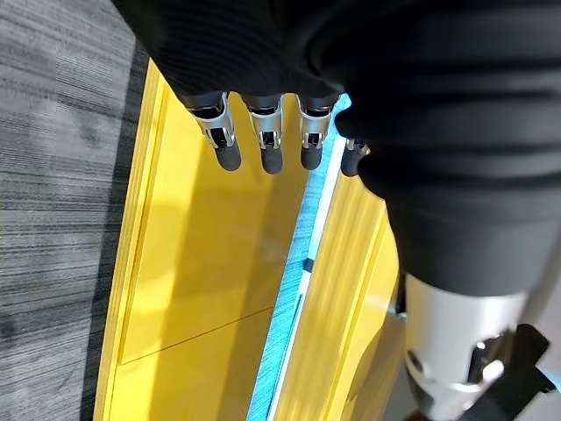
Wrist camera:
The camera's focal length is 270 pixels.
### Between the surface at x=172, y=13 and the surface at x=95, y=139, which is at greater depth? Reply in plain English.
Between the surface at x=172, y=13 and the surface at x=95, y=139, the one lying at greater depth is the surface at x=95, y=139.

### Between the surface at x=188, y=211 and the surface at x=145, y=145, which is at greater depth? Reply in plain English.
Between the surface at x=188, y=211 and the surface at x=145, y=145, the one lying at greater depth is the surface at x=188, y=211.

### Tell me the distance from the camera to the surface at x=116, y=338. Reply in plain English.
The surface at x=116, y=338 lies at roughly 32.9 cm from the camera.

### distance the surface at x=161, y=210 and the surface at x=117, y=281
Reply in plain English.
Measured point to point, the surface at x=161, y=210 and the surface at x=117, y=281 are 9.9 cm apart.

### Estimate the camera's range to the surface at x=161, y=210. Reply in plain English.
The camera is separated from the surface at x=161, y=210 by 31.6 cm.

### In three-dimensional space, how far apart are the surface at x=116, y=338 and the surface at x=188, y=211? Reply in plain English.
Between the surface at x=116, y=338 and the surface at x=188, y=211, the distance is 17.3 cm.

